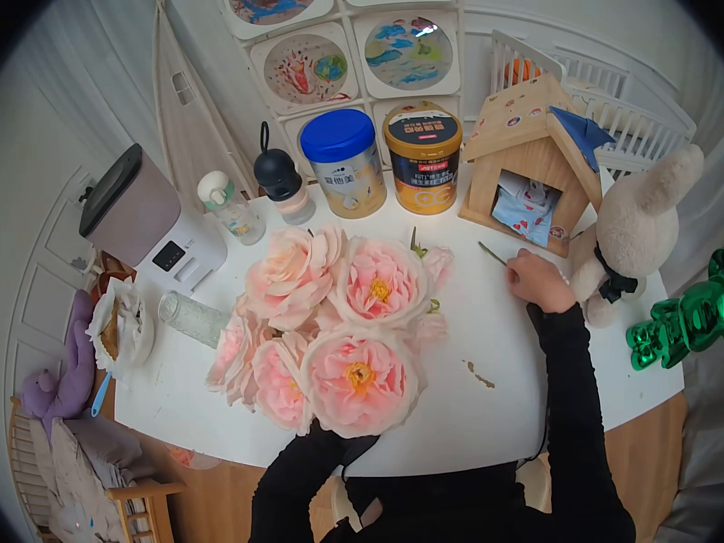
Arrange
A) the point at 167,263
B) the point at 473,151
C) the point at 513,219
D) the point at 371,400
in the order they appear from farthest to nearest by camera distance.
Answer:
the point at 167,263 > the point at 513,219 > the point at 473,151 > the point at 371,400

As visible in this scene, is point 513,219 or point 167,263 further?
point 167,263

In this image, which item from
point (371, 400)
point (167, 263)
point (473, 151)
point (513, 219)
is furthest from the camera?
point (167, 263)

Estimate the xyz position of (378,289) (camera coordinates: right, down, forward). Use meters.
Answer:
(0.011, 0.013, 0.198)

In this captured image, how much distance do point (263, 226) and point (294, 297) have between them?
48.2 centimetres

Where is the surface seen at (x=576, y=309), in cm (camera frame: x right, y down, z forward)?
(27.3, 4.4, 27.4)

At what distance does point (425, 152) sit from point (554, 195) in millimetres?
260

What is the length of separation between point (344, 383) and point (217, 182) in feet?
1.437

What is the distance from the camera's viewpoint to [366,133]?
16.18 inches

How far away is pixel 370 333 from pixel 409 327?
0.029 metres

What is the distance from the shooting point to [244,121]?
4.641ft

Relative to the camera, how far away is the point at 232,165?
145.4 cm

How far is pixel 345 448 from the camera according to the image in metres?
0.326

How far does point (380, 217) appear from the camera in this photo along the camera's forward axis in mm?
560

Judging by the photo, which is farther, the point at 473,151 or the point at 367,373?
the point at 473,151

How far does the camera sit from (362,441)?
12.99 inches

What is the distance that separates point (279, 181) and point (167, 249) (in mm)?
263

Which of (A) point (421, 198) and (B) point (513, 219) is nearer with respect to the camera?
(B) point (513, 219)

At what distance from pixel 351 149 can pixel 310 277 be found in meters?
0.300

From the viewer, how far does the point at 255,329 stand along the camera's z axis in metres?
0.212

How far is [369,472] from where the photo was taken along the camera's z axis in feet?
1.252

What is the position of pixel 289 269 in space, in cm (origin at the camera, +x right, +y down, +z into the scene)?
(-4.8, -0.1, 17.9)

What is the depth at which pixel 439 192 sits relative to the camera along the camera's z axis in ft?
1.568
